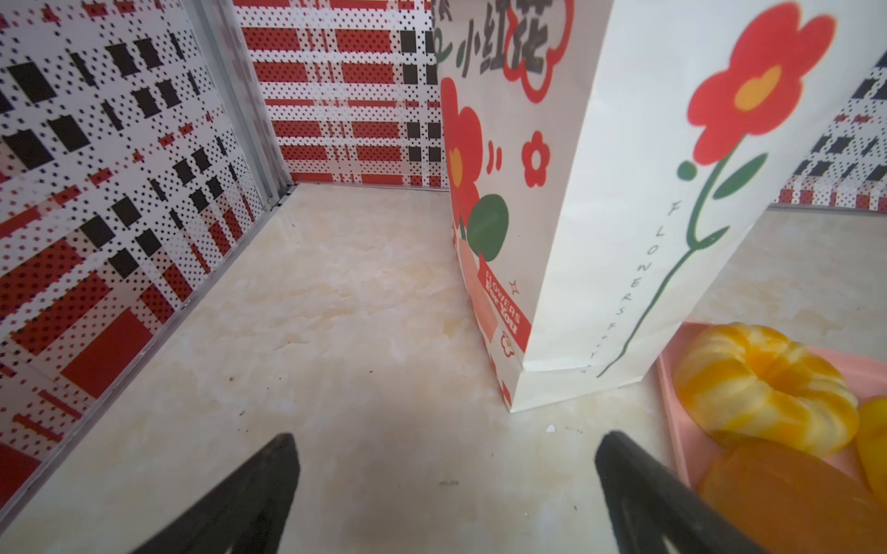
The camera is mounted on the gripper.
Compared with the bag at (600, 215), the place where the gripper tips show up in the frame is lower.
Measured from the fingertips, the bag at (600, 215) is 97 mm away.
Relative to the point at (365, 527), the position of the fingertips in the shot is higher.
